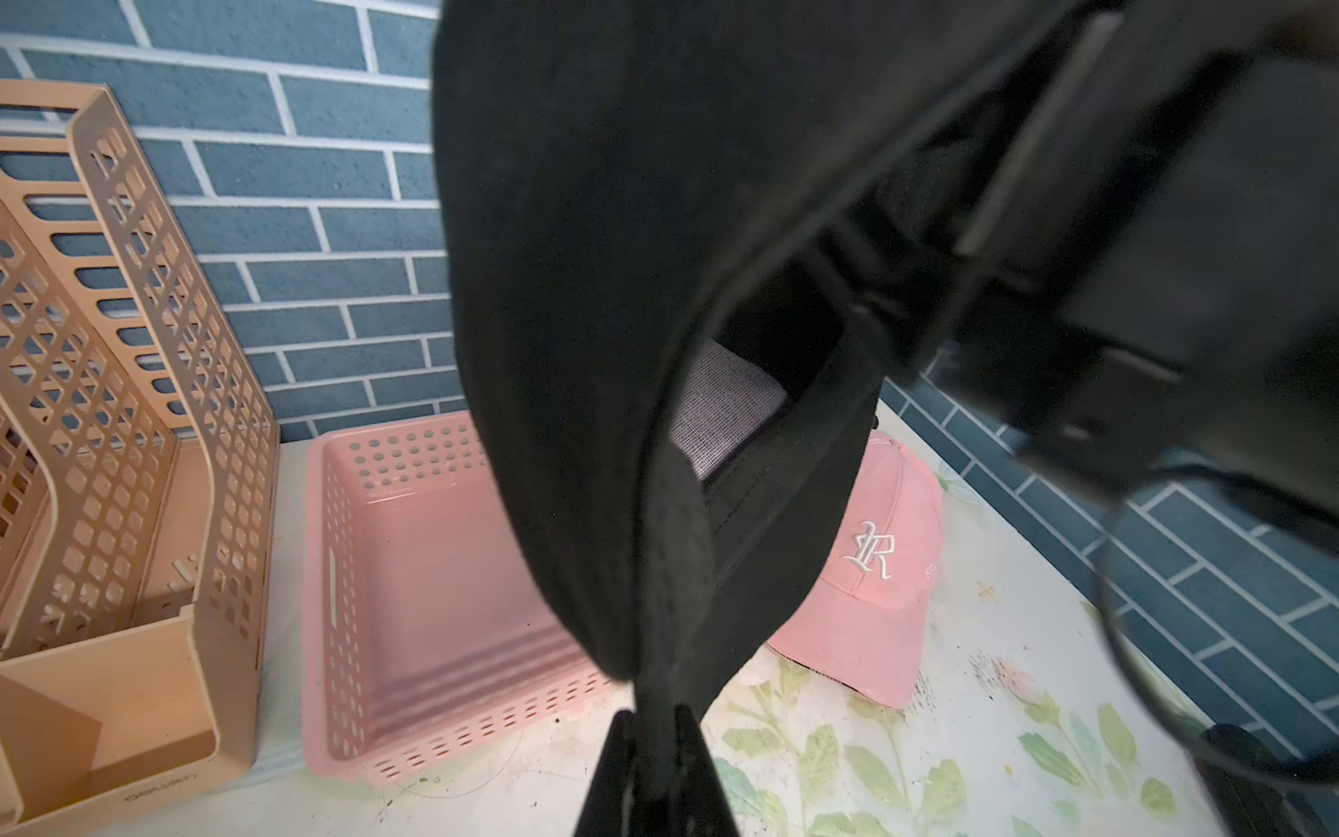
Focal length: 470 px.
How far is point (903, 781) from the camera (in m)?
0.368
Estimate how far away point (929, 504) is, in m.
0.440
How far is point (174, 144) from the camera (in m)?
0.324
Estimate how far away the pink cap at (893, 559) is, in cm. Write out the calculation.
Actual size: about 20.4 cm
Edges: (835, 679), (934, 476)
Size in pixels = sqrt((934 - 835)^2 + (679 - 476)^2) = 226 px
Distance from the camera = focal length * actual size / size in pixels = 470 * 20.4 / 226 = 42.4 cm
